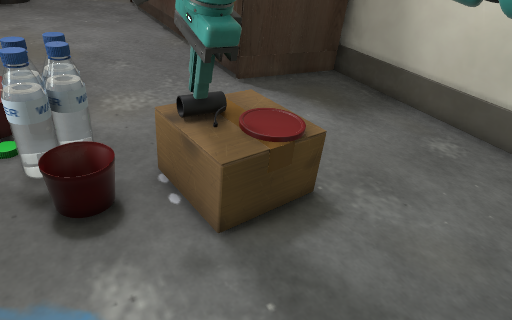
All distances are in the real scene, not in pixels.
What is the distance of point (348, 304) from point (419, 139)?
54.9 cm

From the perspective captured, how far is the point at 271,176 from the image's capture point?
1.699 ft

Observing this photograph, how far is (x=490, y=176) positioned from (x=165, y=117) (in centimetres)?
65.6

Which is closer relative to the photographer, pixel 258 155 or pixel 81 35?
pixel 258 155

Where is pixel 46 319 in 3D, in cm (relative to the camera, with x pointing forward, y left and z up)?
(37.4, 22.3, -17.0)

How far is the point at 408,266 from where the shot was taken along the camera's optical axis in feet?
1.60

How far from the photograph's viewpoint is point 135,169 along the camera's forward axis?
625mm

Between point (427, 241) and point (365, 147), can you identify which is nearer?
point (427, 241)

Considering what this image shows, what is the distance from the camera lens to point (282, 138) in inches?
19.84

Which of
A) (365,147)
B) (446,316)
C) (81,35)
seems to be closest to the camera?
(446,316)

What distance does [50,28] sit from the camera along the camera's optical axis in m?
1.39

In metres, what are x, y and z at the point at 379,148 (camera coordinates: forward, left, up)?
(0.783, -0.275, 0.026)

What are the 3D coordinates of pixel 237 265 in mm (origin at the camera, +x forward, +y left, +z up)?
(461, 24, -138)

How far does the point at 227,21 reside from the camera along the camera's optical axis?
16.87 inches

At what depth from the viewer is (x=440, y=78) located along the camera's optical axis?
94.2 cm

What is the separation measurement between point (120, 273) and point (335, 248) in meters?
0.29

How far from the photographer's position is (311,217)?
55.8 centimetres

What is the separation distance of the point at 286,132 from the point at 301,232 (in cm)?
15.1

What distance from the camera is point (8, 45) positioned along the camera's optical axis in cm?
52.5

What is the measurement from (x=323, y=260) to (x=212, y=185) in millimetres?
184

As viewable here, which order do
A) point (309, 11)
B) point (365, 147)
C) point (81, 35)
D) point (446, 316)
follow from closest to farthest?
point (446, 316) < point (365, 147) < point (309, 11) < point (81, 35)

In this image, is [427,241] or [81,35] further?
[81,35]

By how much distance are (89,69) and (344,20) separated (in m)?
0.83
